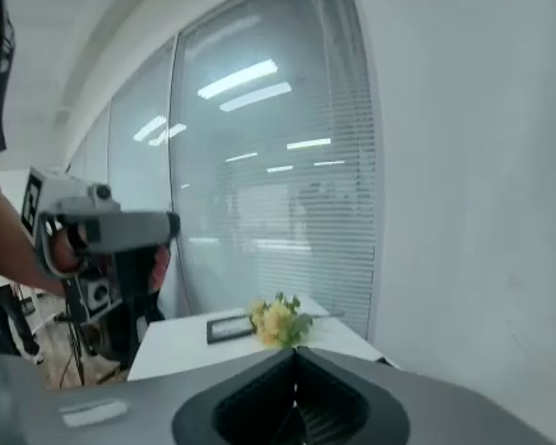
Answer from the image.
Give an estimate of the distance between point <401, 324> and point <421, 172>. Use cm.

55.9cm

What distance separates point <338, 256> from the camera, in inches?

29.5in

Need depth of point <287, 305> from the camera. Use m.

0.516m

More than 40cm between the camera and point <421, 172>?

Yep

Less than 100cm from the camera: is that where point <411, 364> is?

Yep

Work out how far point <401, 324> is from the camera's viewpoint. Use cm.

57.6cm

